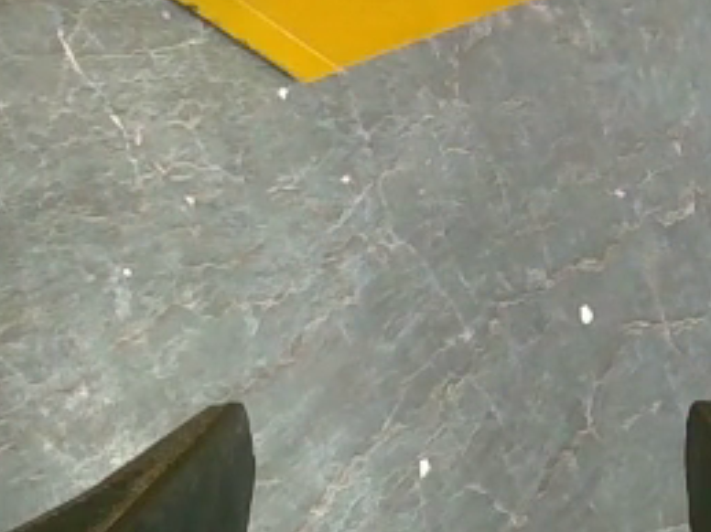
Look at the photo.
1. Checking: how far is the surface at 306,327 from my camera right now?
24.4 cm
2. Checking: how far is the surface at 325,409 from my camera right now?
24.4 cm
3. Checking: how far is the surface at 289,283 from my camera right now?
24.2 cm
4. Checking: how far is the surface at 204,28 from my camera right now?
23.6 cm
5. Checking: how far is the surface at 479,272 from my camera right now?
29.7 cm
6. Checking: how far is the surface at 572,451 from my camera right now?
31.8 cm
